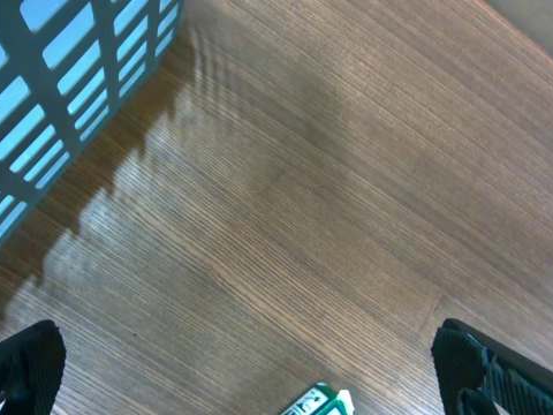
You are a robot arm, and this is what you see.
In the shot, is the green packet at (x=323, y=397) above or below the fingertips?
below
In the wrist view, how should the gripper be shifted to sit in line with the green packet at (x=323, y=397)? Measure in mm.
right: 48 mm and down: 147 mm
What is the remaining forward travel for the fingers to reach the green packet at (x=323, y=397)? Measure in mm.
95 mm
